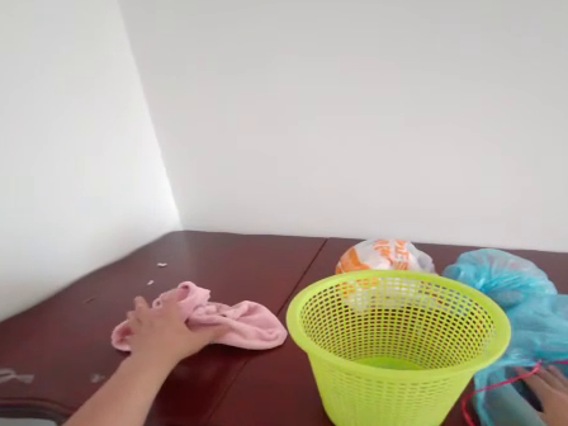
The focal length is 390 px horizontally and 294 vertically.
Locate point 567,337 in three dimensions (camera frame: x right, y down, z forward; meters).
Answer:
(0.418, 0.242, 0.492)

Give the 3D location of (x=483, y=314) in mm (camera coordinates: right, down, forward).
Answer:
(241, 162, 427)

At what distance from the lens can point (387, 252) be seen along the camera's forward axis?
0.800 m

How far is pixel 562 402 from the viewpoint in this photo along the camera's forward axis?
44.3cm

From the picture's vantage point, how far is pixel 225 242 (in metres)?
1.317

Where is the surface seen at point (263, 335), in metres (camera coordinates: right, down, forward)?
(-0.036, 0.293, 0.687)

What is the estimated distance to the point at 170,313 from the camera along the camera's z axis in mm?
652

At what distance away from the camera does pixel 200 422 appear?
560 mm

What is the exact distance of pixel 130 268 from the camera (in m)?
1.134

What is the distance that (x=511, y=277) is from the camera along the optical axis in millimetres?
703

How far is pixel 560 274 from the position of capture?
3.097 ft

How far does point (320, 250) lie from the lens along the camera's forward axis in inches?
47.59
